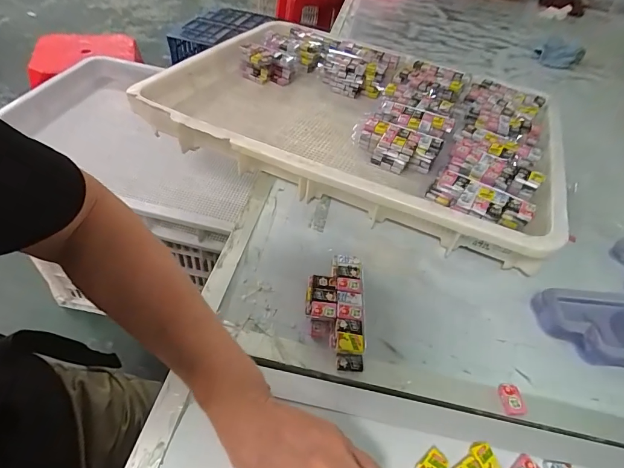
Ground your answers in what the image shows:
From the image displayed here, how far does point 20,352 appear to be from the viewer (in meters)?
0.356

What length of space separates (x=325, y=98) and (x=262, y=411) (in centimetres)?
57.5

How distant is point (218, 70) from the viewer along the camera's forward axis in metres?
0.709

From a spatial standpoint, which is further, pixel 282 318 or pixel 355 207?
pixel 355 207

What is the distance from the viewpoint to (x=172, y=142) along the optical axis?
81.3 cm

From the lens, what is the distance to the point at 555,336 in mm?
405

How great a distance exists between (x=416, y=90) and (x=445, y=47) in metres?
0.475

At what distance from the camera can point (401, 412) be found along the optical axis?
0.337 metres

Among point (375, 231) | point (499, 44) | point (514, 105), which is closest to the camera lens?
point (375, 231)

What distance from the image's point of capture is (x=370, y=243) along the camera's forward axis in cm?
48.2

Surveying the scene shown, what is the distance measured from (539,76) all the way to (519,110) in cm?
56.3

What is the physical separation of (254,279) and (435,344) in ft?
0.683

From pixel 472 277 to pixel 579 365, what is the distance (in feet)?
0.450

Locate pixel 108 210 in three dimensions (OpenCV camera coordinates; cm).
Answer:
(-15.9, -1.8, 29.1)

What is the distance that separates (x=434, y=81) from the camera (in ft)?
2.240

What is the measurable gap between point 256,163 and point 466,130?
0.325m

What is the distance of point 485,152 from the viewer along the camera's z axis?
53.0cm

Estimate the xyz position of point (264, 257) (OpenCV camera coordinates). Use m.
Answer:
(-0.057, 0.028, 0.451)

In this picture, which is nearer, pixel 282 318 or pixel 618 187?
pixel 282 318

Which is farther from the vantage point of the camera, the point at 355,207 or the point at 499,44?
the point at 499,44

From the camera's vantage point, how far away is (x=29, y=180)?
0.828ft

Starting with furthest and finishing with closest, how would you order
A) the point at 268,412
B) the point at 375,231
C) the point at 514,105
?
1. the point at 514,105
2. the point at 375,231
3. the point at 268,412

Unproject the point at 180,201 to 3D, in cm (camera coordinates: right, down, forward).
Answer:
(-28.2, -7.0, 79.5)
